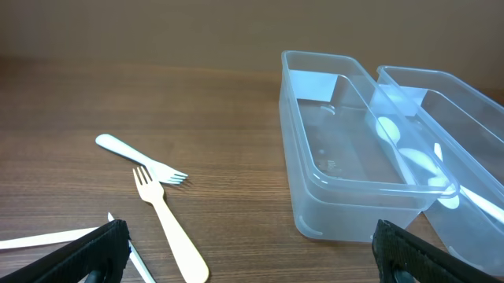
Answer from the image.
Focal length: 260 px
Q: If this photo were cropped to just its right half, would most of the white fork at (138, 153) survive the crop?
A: No.
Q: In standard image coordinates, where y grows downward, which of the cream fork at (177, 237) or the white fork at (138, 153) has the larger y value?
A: The cream fork.
